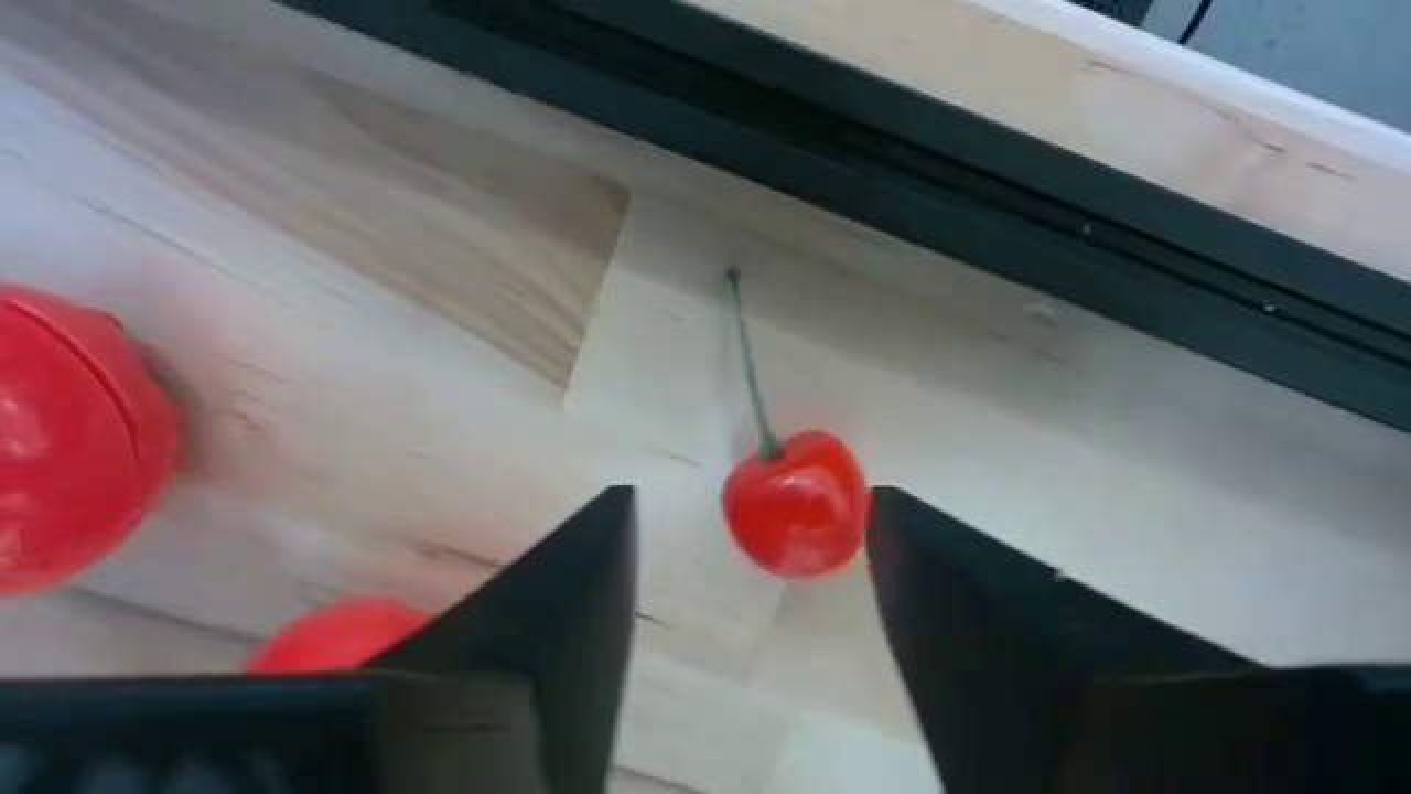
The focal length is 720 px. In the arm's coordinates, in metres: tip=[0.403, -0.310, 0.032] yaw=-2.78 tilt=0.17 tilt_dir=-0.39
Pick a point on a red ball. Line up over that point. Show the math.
Red ball: at (84, 409)
Spot straight below the gripper: (774, 469)
Error right in the picture ≈ -0.114 m
Error up in the picture ≈ 0.012 m
Picture right, in the arm's axes = (cos(yaw), sin(yaw)) = (cos(-2.78), sin(-2.78)) = (-0.935, -0.354)
Picture up, in the arm's axes = (-sin(yaw), cos(yaw)) = (0.354, -0.935)
Move = error right × picture right + error up × picture up = -0.114 × (-0.935, -0.354) + 0.012 × (0.354, -0.935) = (0.111, 0.029) m
Target = tip + move = (0.403, -0.310) + (0.111, 0.029) = (0.514, -0.281) m
Length of the move = √(0.111² + 0.029²) = 0.115 m
Lined up already (within 0.02 m)? 0.115 ≥ 0.02, so no
